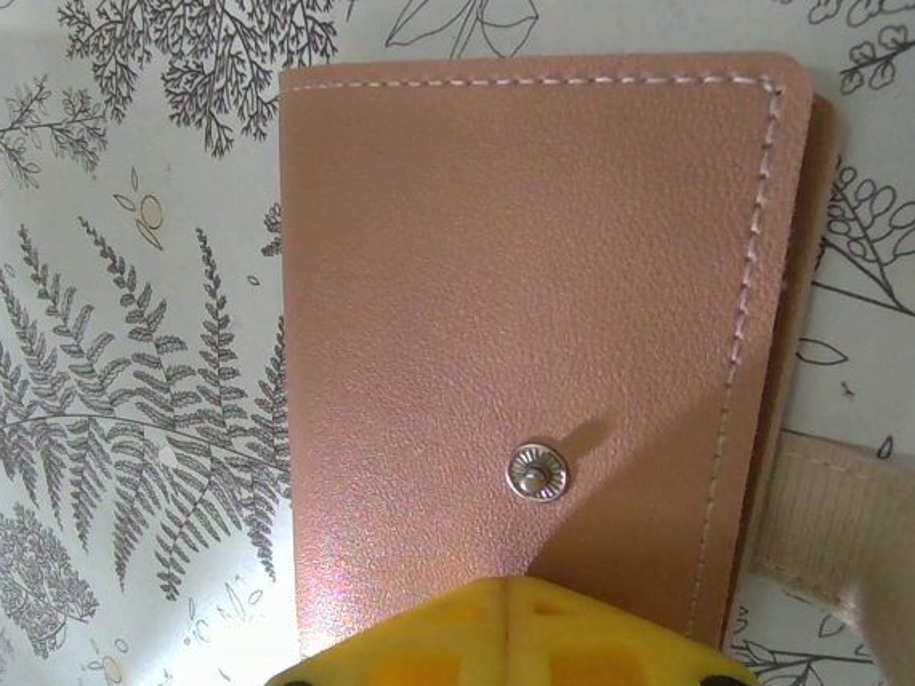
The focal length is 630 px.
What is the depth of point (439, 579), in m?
0.097
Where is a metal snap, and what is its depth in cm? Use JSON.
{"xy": [537, 472], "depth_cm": 8.4}
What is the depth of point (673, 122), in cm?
6.9
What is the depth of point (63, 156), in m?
0.148
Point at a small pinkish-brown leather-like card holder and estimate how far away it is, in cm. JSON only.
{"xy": [542, 252], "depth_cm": 7.8}
